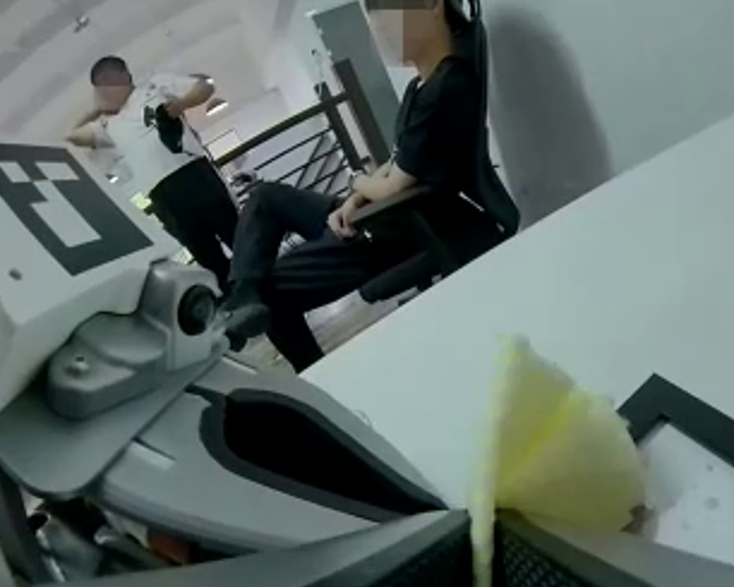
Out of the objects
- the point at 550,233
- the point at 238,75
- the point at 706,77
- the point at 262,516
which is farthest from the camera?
the point at 238,75

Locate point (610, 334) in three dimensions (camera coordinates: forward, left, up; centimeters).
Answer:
(15.9, -12.6, -2.0)

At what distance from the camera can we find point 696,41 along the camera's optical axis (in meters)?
0.449

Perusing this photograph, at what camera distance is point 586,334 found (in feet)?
0.552

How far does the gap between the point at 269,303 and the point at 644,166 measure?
116.2 cm

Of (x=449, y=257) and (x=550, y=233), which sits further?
(x=449, y=257)

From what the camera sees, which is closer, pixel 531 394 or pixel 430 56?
pixel 531 394

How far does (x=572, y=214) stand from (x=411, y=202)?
0.690 meters

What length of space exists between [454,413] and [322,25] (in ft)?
13.924

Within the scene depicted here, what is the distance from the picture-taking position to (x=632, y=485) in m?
0.089

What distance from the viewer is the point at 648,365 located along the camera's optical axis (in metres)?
0.131

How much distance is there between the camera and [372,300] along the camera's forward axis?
1.142 m

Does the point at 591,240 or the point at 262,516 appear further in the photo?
the point at 591,240

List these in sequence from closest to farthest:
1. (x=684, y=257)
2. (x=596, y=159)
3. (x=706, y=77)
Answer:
(x=684, y=257), (x=706, y=77), (x=596, y=159)

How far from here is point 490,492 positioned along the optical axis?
0.291ft

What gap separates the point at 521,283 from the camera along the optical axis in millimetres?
234

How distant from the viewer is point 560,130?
99.4 centimetres

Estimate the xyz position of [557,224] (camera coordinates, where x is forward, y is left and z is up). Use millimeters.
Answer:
(274, -156, 63)

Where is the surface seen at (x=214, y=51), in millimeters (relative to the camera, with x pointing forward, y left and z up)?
(4119, 1965, 2875)

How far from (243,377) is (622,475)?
143 mm

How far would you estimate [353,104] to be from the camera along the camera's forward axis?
3.275 metres

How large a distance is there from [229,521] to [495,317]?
0.185 metres

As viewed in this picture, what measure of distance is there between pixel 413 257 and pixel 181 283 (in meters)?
1.003
